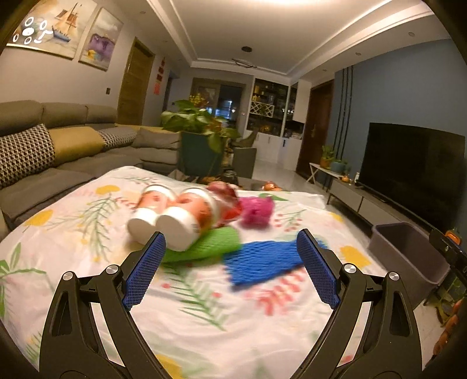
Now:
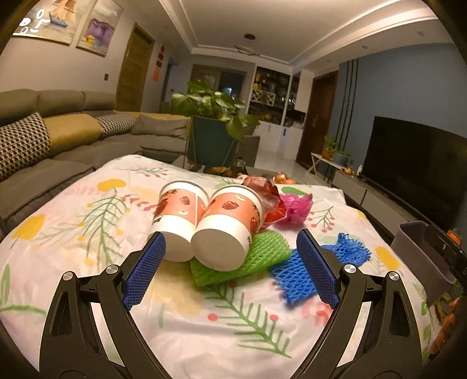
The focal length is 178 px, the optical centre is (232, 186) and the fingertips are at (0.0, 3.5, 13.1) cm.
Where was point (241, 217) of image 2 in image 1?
[191, 209]
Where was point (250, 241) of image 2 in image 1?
[197, 229]
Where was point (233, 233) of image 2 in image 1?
[181, 220]
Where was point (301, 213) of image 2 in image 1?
[263, 214]
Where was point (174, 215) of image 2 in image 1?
[146, 208]
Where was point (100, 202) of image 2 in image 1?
[97, 202]
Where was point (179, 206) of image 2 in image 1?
[150, 202]
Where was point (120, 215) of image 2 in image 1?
[111, 211]
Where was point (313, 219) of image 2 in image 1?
[280, 220]
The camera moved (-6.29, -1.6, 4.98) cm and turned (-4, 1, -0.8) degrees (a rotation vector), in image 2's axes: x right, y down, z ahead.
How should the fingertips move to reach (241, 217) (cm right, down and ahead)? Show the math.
In image 1: (191, 209)
Lens distortion: small
Corrected for the turn = (191, 209) rotated by (4, -1, 0.8) degrees = (188, 196)
Parallax in x = 188 − 241 = -53 px
Pixels from centre = 188 − 232 = -44 px
Depth = (focal length × move right − pixels from centre × move ahead) / parallax = (178 × (-6.29) − (-44) × 4.98) / (-53) = (-1119.62 − (-219.12)) / (-53) = -900.5 / (-53) = 17.0 cm
Right of the camera = (x − centre x) × depth / focal length = (241 − 232) × 17.0 / 178 = 0.9 cm
Down from the camera = (y − centre y) × depth / focal length = (217 − 186) × 17.0 / 178 = 3.0 cm
Offset = (right, down, depth) − fingertips = (0.9, 3.0, 17.0) − (0.0, 3.5, 13.1) = (0.9, -0.5, 3.9) cm
Between the fingers? no
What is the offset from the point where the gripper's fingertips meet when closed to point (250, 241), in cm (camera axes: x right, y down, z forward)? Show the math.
In image 1: (197, 229)
Lens distortion: small
Corrected for the turn = (197, 229) rotated by (4, -1, 0.8) degrees = (194, 216)
Parallax in x = 194 − 250 = -56 px
Pixels from centre = 194 − 232 = -38 px
Depth = (focal length × move right − pixels from centre × move ahead) / parallax = (178 × (-6.29) − (-38) × 4.98) / (-56) = (-1119.62 − (-189.24)) / (-56) = -930.38 / (-56) = 16.6 cm
Right of the camera ≈ 1.8 cm
Down from the camera ≈ 5.3 cm
Offset = (right, down, depth) − fingertips = (1.8, 5.3, 16.6) − (0.0, 3.5, 13.1) = (1.8, 1.8, 3.5) cm
Between the fingers? no
